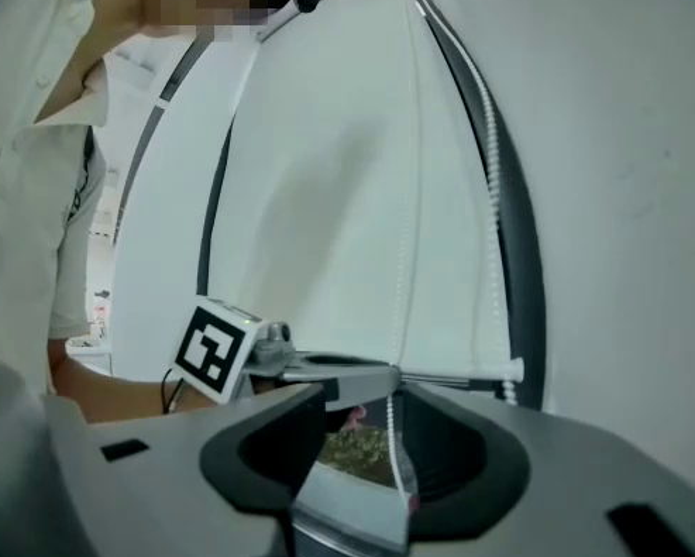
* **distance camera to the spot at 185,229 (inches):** 21.5
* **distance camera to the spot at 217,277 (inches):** 22.4
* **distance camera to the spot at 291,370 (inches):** 6.1
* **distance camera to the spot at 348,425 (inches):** 7.5
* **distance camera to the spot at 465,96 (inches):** 9.3
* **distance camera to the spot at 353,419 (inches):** 7.6
